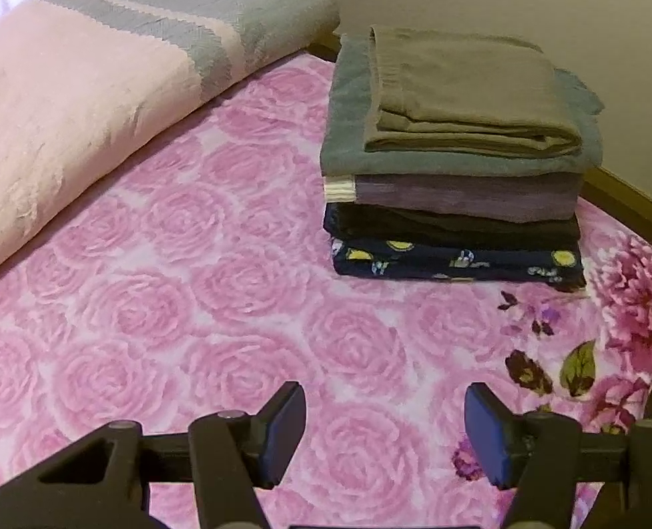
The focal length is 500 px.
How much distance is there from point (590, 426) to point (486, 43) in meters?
0.459

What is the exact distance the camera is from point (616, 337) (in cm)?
53.9

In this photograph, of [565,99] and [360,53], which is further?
[360,53]

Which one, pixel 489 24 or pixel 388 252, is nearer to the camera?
pixel 388 252

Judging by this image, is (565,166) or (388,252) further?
(388,252)

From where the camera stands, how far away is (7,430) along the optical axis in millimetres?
474

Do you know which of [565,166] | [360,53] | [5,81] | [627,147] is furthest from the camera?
[627,147]

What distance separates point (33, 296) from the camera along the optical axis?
58.5 cm

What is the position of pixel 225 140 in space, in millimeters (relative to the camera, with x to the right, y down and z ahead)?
(-161, -195, 759)

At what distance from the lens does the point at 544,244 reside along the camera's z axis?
0.558 m

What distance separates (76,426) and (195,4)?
736mm

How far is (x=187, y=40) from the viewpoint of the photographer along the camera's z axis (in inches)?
29.03

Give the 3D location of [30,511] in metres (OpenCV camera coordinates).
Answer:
(-0.047, 0.037, 0.060)

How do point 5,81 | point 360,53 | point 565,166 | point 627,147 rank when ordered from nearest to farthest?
point 565,166
point 360,53
point 5,81
point 627,147

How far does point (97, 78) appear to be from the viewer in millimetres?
696

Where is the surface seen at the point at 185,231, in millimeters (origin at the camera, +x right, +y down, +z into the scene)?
(-189, -44, 651)

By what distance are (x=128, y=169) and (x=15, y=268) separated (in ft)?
0.763

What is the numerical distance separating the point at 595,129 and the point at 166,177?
58.3 centimetres

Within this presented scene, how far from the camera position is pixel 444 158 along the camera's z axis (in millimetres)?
467

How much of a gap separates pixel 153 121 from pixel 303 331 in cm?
41.1

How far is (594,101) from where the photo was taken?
0.477m

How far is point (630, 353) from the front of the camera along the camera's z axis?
526 mm

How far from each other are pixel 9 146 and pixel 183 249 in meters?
0.331
